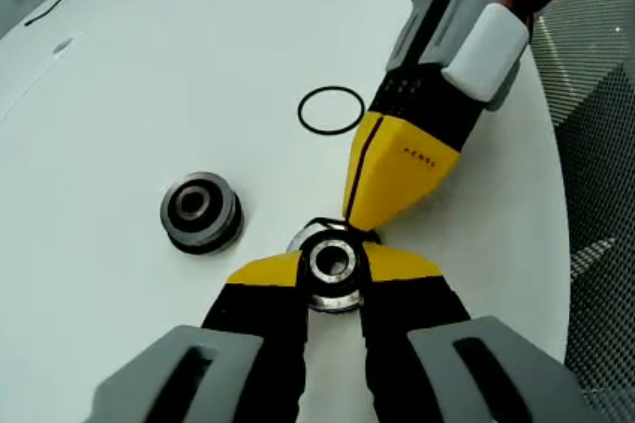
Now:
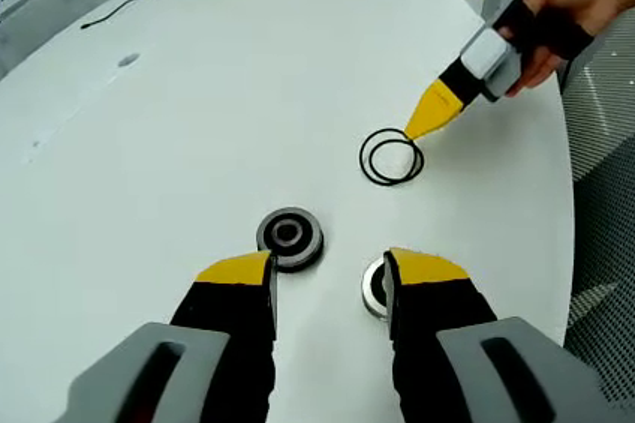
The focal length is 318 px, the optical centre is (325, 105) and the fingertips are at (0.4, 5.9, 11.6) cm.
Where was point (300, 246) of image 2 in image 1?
[208, 219]
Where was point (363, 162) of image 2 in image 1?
[302, 117]
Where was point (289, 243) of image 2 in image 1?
[194, 216]
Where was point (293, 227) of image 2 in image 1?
[199, 196]
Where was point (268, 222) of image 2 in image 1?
[174, 192]
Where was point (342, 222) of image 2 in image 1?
[271, 186]
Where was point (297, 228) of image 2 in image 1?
[203, 197]
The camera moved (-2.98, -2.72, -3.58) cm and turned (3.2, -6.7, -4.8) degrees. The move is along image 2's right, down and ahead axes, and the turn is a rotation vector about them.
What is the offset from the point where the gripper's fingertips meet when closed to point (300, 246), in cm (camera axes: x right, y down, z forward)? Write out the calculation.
In image 1: (208, 219)
Lens distortion: too large to triangulate
Estimated depth ≈ 18.0 cm
Right of the camera ≈ -1.6 cm
Down from the camera ≈ 8.6 cm
Offset = (right, down, depth) - fingertips = (-1.6, 8.6, 18.0) - (0.4, 5.9, 11.6) = (-2.0, 2.7, 6.4) cm
Is that point where the fingertips would close? no
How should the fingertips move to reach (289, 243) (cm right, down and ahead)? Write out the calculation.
In image 1: (194, 216)
Lens distortion: too large to triangulate
Estimated depth ≈ 17.9 cm
Right of the camera ≈ -2.2 cm
Down from the camera ≈ 8.4 cm
Offset = (right, down, depth) - fingertips = (-2.2, 8.4, 17.9) - (0.4, 5.9, 11.6) = (-2.6, 2.5, 6.3) cm
Is that point where the fingertips would close? no
